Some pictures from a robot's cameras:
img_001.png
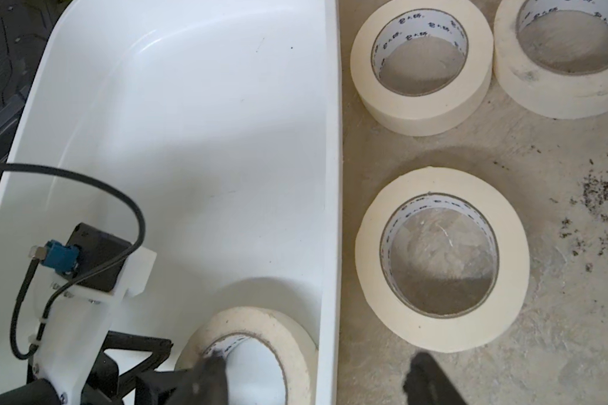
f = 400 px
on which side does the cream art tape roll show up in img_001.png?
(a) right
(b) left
(a) right
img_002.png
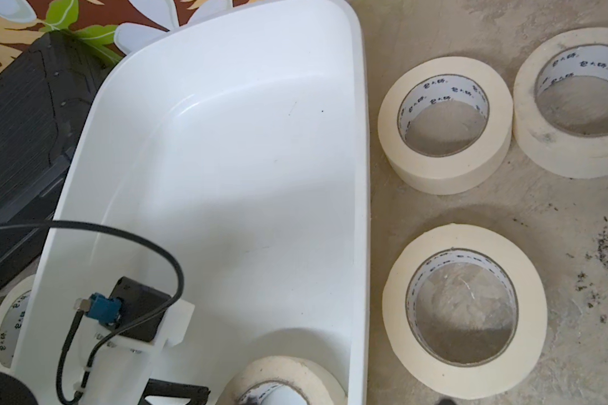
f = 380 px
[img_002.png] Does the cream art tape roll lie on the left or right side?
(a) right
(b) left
(a) right
